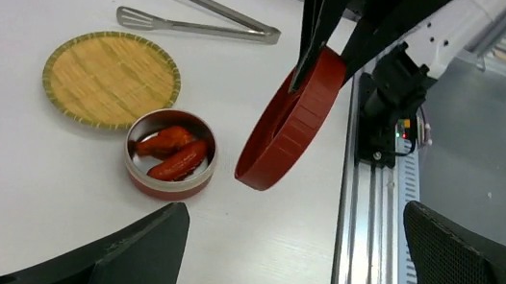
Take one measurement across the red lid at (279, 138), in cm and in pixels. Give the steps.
Actual span ≈ 10.6 cm
Edges: (250, 186), (334, 52)
Span in the image = √((334 − 250)² + (186 − 52)²) = 158 px
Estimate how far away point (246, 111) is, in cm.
59.5
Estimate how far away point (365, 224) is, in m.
0.556
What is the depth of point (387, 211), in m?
0.578
